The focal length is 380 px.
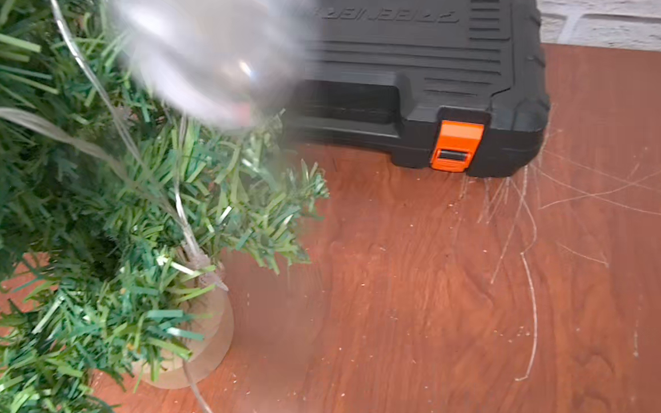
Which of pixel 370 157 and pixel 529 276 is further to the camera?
pixel 370 157

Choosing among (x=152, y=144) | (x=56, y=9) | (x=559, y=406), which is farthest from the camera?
(x=559, y=406)

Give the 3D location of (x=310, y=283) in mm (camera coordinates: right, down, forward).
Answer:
(-22, 69, 367)

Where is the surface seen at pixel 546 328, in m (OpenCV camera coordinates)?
(0.173, 0.097, 0.358)

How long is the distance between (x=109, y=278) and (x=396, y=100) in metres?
0.331

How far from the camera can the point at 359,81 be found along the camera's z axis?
0.413 metres

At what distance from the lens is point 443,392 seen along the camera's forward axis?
1.052 feet

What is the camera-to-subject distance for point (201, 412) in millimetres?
294

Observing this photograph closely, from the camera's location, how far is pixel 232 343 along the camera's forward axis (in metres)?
0.329

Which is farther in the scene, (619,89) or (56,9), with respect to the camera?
(619,89)

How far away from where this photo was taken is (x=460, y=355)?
33.9 centimetres

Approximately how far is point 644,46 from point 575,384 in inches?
17.27

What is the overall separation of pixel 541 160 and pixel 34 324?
48.0cm

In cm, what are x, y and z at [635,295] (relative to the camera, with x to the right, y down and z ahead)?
(24.9, 7.3, 38.2)

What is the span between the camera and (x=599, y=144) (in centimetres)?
48.2

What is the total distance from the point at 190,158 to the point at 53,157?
5.1cm

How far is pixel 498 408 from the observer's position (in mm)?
318

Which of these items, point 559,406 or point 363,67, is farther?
point 363,67

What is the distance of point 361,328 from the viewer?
34.6cm

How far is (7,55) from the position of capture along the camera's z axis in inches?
3.90

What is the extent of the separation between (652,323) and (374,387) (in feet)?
0.753

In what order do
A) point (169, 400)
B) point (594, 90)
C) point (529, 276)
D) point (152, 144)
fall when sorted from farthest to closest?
point (594, 90) > point (529, 276) > point (169, 400) > point (152, 144)

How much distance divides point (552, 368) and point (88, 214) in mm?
355
